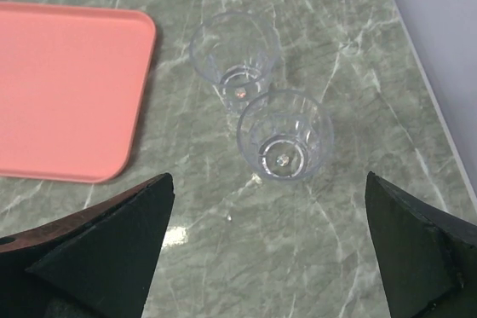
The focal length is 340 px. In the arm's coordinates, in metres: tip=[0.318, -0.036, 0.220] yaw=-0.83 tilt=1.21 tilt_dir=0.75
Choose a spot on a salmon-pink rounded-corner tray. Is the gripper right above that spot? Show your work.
Salmon-pink rounded-corner tray: at (74, 62)
Where the gripper would land: (278, 226)
Offset right in the image ≈ -0.251 m
Offset up in the image ≈ 0.191 m
Image right, in the arm's axes = (cos(yaw), sin(yaw)) = (cos(-0.83), sin(-0.83)) = (0.675, -0.738)
Image up, in the arm's axes = (-sin(yaw), cos(yaw)) = (0.738, 0.675)
Move = offset right × image right + offset up × image up = -0.251 × (0.675, -0.738) + 0.191 × (0.738, 0.675) = (-0.028, 0.314) m
New position = tip + move = (0.318, -0.036) + (-0.028, 0.314) = (0.290, 0.278) m
Length of the move = √((-0.028)² + 0.314²) = 0.315 m
Lined up (within 0.02 m)? 0.315 ≥ 0.02, so no
